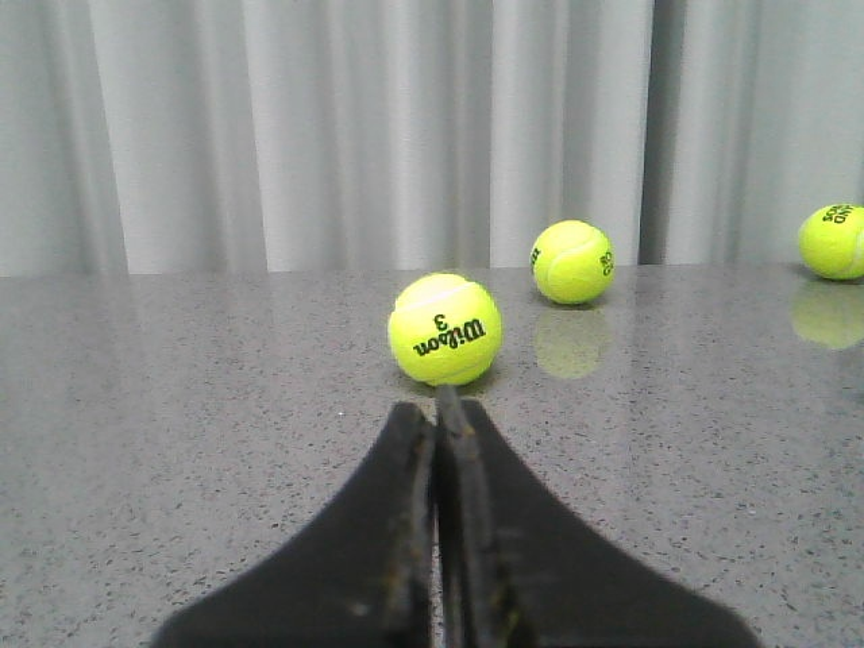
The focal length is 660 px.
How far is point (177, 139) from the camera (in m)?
0.66
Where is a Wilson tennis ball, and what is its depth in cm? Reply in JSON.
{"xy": [832, 232], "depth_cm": 56.4}
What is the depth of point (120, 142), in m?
0.65
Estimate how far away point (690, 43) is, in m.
0.61
